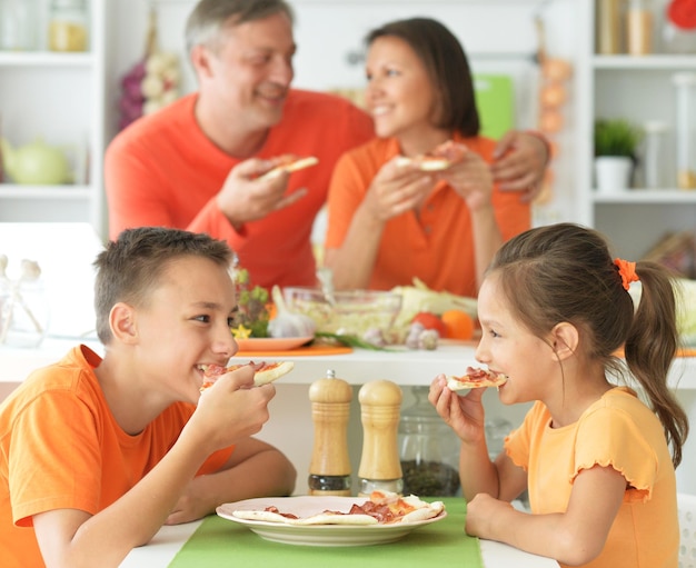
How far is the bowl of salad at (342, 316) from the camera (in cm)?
215.4
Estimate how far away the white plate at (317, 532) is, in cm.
120.1
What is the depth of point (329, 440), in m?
1.455
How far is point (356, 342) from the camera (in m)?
2.021
